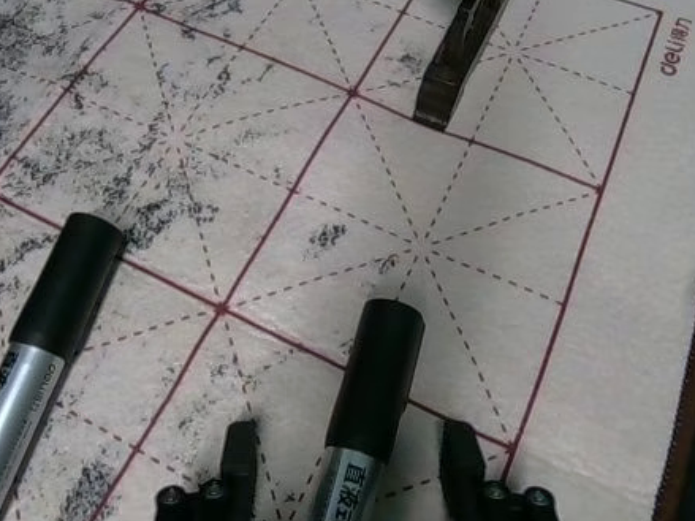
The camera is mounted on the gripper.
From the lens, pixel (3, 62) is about 0.24 meters away.
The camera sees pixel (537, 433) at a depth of 0.19 meters.
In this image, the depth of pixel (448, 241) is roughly 0.21 meters.
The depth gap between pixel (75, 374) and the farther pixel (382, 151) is 0.04 meters.
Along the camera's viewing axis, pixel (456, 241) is 0.21 meters out.
